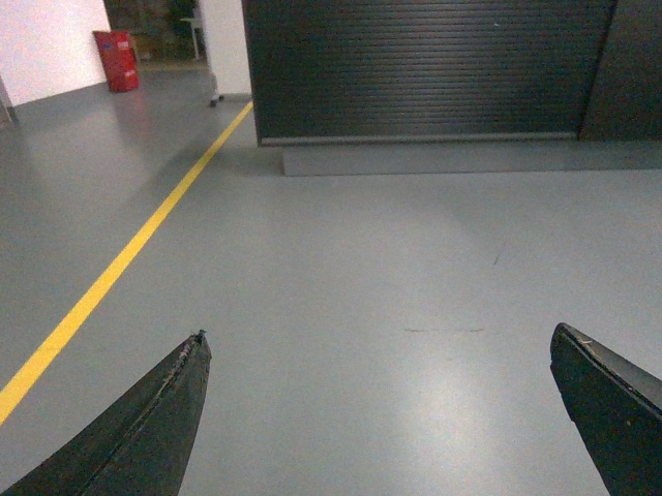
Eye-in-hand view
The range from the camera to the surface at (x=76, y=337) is 949 millimeters.
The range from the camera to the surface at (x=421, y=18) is 1568 millimeters.
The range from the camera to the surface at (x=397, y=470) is 684 millimeters.
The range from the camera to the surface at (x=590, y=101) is 1677 millimeters.
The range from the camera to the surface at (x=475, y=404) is 781 millimeters.
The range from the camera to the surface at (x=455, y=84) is 1686 millimeters.
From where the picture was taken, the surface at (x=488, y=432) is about 733 millimeters away.
